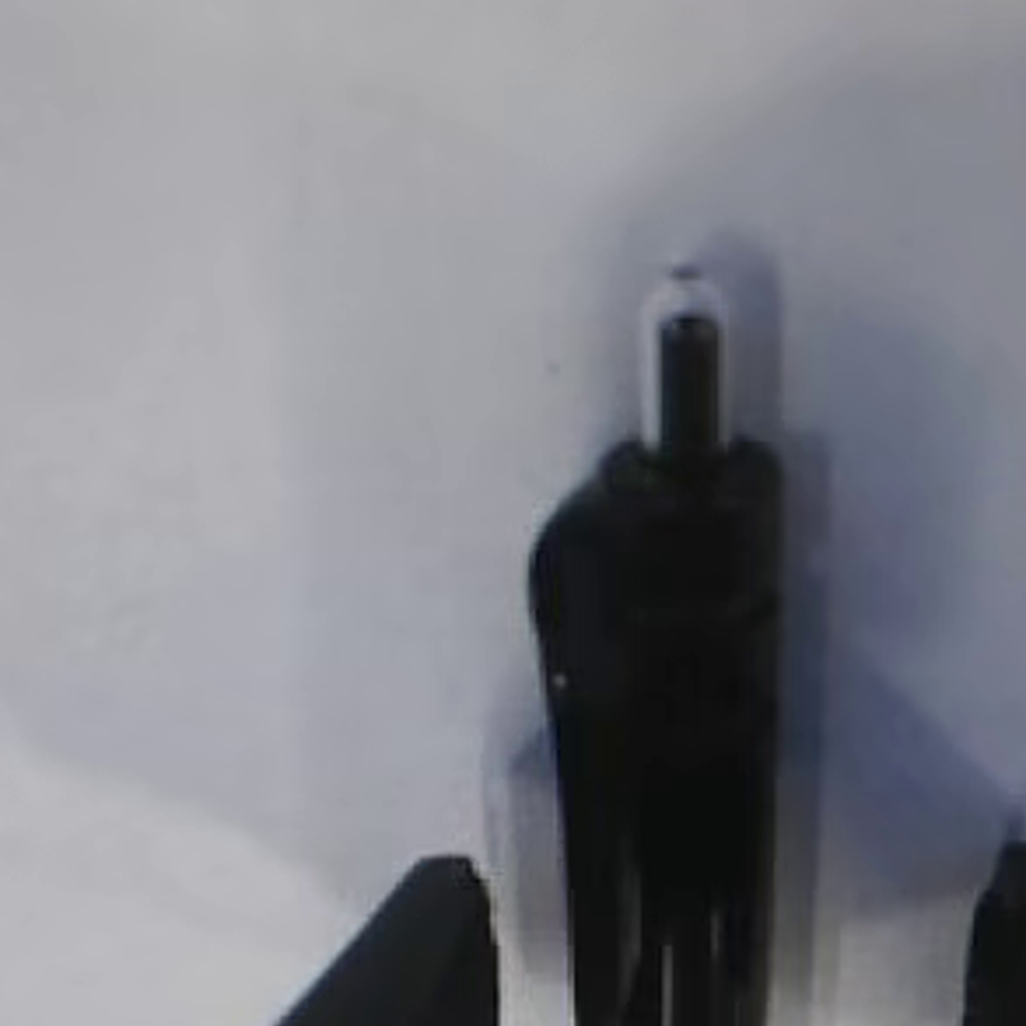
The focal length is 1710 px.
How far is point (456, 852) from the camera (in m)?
0.126
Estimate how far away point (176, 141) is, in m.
0.106
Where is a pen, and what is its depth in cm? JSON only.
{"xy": [653, 583], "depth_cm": 10.4}
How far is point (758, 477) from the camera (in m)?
0.105
